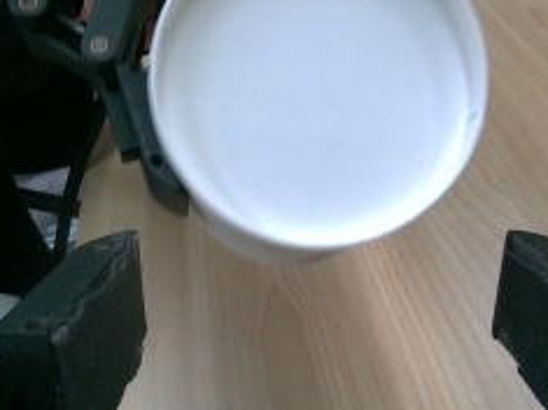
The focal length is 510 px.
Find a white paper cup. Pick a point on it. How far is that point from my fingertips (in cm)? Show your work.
Where the fingertips would meet: at (319, 264), depth ≈ 11.2 cm
White paper cup: at (318, 54), depth ≈ 8.1 cm
Forward = object depth − fingertip depth = 8.1 − 11.2 = -3.1 cm
Right of the fingertips ≈ -0.3 cm
Down from the fingertips ≈ -3.6 cm
Distance = √(forward² + right² + down²) = √((-3.1)² + (-0.3)² + (-3.6)²) = 4.8 cm
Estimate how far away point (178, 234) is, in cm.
31.9
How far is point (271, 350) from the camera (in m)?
0.246
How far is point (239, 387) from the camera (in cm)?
23.8
